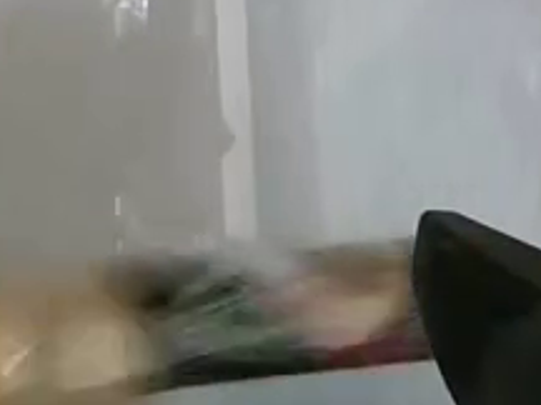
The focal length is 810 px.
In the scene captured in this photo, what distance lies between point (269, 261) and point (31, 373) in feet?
0.21

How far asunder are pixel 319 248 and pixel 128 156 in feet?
0.17

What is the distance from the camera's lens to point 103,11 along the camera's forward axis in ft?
0.70

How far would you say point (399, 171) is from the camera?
0.22m

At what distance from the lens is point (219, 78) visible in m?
0.22

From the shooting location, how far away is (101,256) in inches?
8.03

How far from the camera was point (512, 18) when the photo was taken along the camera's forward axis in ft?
0.77

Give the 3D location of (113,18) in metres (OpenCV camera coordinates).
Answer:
(-0.042, -0.049, 0.213)

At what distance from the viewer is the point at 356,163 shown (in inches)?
8.66

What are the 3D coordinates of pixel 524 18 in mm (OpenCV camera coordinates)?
(67, -50, 234)

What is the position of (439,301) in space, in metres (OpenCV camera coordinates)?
(0.020, 0.012, 0.108)

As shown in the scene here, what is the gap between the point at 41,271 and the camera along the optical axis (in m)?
0.20

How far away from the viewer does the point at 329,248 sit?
215 mm

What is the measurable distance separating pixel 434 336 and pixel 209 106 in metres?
0.12

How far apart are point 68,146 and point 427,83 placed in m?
0.10

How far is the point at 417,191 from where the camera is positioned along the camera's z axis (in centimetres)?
22.2
